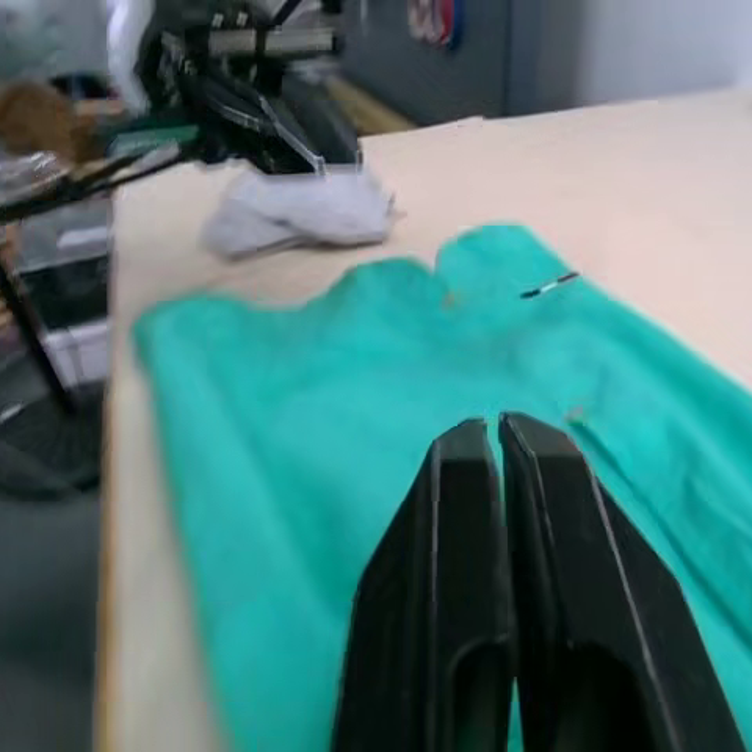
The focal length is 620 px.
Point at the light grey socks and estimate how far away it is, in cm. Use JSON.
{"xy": [296, 210], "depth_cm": 44.9}
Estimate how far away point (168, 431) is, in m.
0.24
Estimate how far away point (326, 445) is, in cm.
22.9
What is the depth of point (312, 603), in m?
0.18
